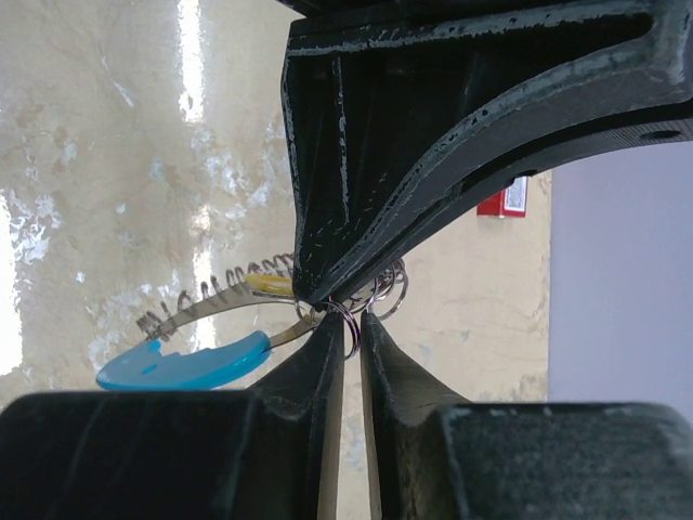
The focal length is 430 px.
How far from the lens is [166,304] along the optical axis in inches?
16.21

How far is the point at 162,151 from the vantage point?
398mm

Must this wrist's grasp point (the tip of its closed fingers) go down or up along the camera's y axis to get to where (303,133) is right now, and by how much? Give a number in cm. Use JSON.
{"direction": "up", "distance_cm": 5.9}

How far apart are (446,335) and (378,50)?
1.702ft

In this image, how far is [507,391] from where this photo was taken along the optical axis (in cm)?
65.2

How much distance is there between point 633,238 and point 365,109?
0.58 m

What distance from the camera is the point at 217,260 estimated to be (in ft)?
1.41

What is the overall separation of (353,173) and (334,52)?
0.03 meters

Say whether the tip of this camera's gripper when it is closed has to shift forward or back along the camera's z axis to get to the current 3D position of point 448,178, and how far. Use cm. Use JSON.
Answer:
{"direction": "back", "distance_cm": 4.5}

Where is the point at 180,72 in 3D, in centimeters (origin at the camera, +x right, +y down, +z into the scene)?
(-16.5, -18.4, 39.9)

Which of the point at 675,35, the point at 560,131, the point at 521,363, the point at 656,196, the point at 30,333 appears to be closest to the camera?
the point at 675,35

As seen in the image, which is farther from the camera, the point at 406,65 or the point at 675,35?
the point at 406,65

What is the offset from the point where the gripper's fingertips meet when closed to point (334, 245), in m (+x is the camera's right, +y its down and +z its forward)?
(-0.005, -0.024, -0.017)

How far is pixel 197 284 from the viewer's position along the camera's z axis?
424mm

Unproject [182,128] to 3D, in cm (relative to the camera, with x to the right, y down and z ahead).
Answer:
(-16.5, -13.2, 40.4)

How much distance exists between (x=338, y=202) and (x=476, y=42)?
61 mm

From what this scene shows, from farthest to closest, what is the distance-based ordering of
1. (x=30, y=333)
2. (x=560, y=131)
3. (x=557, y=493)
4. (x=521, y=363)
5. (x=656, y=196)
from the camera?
(x=521, y=363)
(x=656, y=196)
(x=30, y=333)
(x=560, y=131)
(x=557, y=493)

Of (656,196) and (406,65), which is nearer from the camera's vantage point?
(406,65)

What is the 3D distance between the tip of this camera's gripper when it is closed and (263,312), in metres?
0.33

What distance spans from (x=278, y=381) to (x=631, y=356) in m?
0.64

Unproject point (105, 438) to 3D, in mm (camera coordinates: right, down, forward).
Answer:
(-19, 13, 32)

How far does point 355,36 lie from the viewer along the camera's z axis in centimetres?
10.4

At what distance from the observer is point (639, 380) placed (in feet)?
1.88

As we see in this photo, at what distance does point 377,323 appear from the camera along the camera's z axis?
12.8 cm

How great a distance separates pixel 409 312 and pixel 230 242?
0.24 metres

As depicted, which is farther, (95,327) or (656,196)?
(656,196)

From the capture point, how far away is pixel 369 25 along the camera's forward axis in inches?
3.98
